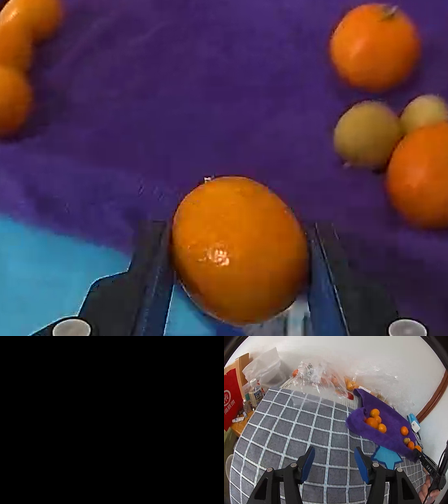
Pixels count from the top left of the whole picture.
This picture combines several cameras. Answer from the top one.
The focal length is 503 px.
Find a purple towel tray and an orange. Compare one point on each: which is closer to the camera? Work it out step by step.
Purple towel tray: pixel (214, 12), depth ≈ 28.5 cm
Orange: pixel (240, 248), depth ≈ 10.3 cm
Depths: 10.3 < 28.5
Answer: orange
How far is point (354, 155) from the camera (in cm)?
20.1
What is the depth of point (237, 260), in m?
0.10
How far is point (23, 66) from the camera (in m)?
0.24
